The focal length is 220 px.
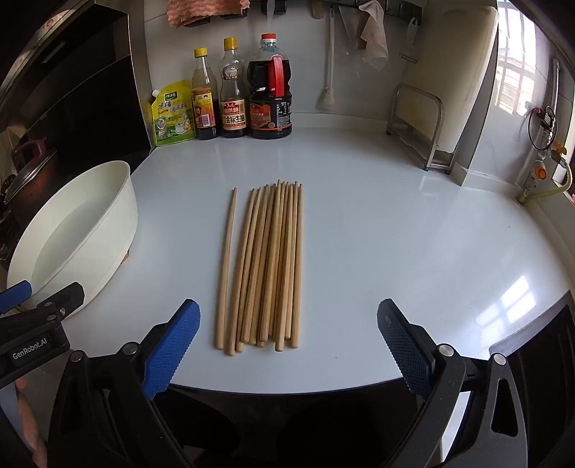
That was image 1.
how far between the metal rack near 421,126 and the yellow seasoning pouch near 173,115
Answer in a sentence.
A straight line from the metal rack near 421,126 to the yellow seasoning pouch near 173,115 would be 627 mm long.
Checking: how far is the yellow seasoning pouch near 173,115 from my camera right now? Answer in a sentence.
The yellow seasoning pouch near 173,115 is at a depth of 463 mm.
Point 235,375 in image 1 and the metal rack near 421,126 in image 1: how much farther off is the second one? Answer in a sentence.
The extra depth of the metal rack near 421,126 in image 1 over point 235,375 in image 1 is 229 mm.
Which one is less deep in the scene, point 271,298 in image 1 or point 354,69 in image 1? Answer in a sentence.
Of point 271,298 in image 1 and point 354,69 in image 1, nearest the camera position is point 271,298 in image 1.
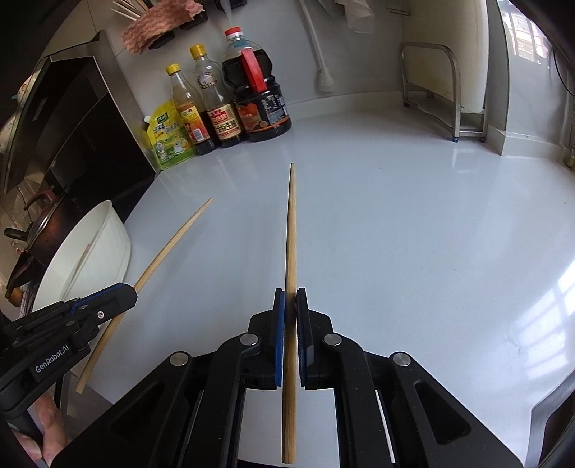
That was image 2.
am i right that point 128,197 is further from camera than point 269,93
Yes
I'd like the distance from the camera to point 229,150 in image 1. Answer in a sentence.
The z-distance from the camera to point 229,150 in image 1 is 443 mm.
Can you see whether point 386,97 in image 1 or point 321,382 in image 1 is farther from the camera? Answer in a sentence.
Seen from the camera, of point 386,97 in image 1 and point 321,382 in image 1 the further one is point 386,97 in image 1.
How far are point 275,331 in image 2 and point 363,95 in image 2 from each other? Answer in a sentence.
Point 275,331 in image 2 and point 363,95 in image 2 are 531 mm apart.
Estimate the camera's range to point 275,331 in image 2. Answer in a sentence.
Looking through the camera, point 275,331 in image 2 is about 84 mm away.
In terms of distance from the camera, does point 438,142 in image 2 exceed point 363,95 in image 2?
No
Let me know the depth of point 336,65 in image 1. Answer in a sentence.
The camera is separated from point 336,65 in image 1 by 414 mm.
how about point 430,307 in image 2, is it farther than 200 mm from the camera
No
